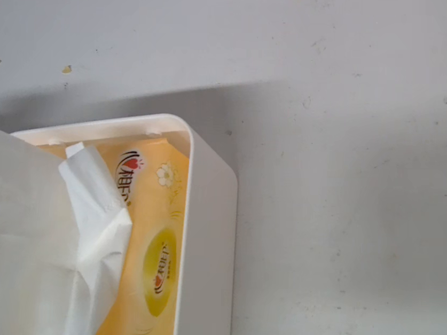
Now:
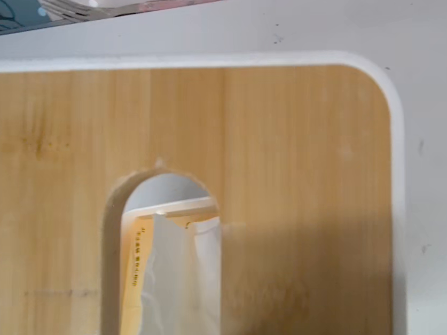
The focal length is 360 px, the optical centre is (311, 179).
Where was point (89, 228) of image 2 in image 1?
moved
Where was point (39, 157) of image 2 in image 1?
out of view
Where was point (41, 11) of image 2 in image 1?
out of view
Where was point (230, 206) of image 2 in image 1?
moved
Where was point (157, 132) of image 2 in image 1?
moved
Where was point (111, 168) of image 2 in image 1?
moved
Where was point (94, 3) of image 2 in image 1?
out of view
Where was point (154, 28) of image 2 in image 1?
out of view
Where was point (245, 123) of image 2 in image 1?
out of view
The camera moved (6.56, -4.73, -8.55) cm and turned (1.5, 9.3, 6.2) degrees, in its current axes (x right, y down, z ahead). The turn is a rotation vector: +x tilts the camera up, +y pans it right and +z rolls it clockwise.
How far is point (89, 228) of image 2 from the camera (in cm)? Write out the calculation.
Match in image 1: it moved, so can't triangulate
Estimated depth ~ 9.2 cm
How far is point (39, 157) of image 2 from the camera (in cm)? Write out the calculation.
Match in image 1: out of view, so can't triangulate
Estimated depth ~ 9.3 cm
